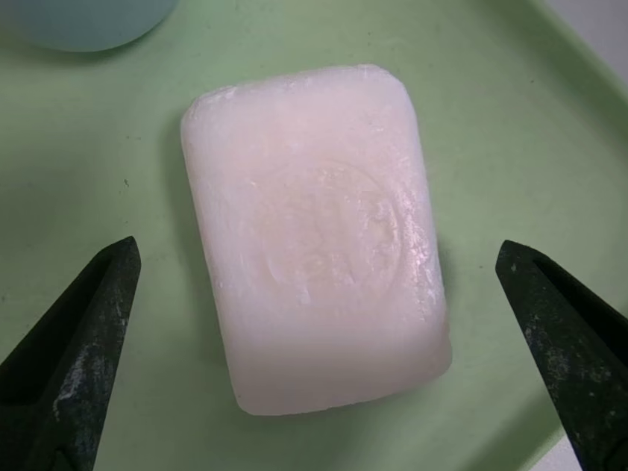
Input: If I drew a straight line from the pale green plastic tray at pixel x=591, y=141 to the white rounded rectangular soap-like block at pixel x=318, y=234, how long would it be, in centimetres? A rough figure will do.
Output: roughly 9 cm
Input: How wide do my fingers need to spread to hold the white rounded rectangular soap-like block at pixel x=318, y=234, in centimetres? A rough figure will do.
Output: Roughly 6 cm.
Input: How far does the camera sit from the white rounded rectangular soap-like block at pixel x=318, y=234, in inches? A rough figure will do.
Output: Close to 5 in.
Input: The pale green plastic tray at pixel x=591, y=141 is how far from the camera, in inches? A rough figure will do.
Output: It's about 6 in away.
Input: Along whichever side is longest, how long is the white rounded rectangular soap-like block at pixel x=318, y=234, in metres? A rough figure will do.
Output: around 0.08 m
